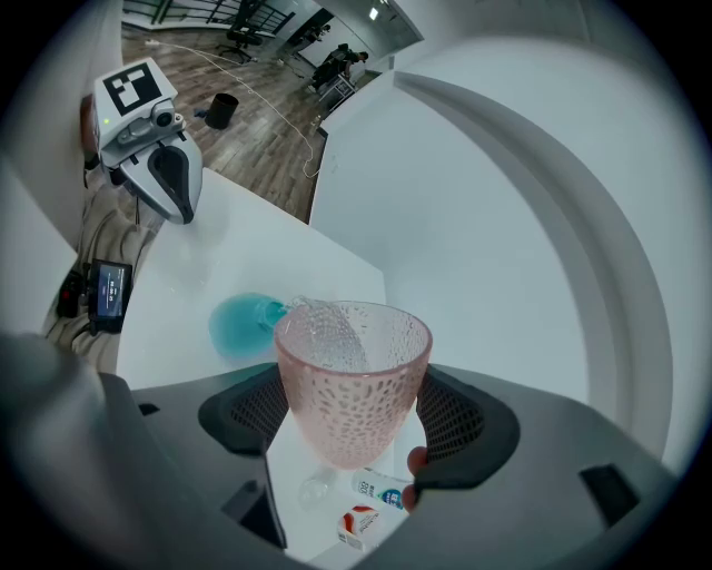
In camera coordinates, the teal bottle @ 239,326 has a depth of 158 millimetres.
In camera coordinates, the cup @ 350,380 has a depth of 53 millimetres.
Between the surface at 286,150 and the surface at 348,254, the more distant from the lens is the surface at 286,150.
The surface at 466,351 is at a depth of 409 millimetres.
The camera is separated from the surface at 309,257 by 377 millimetres.
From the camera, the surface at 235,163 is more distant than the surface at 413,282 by 433 millimetres.
